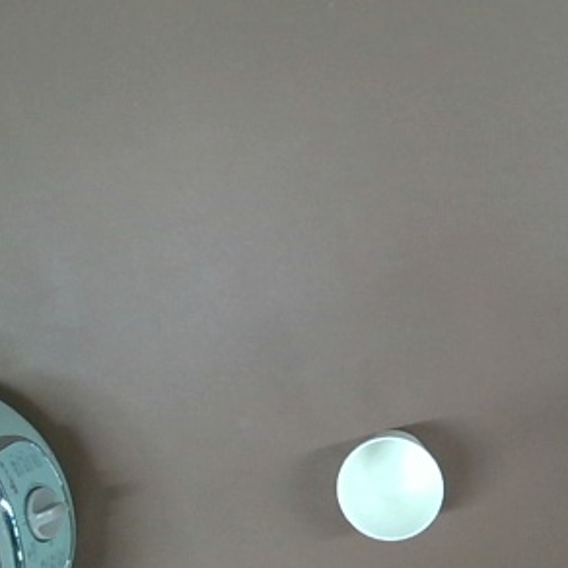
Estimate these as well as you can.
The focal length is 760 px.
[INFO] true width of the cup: 7.6 cm
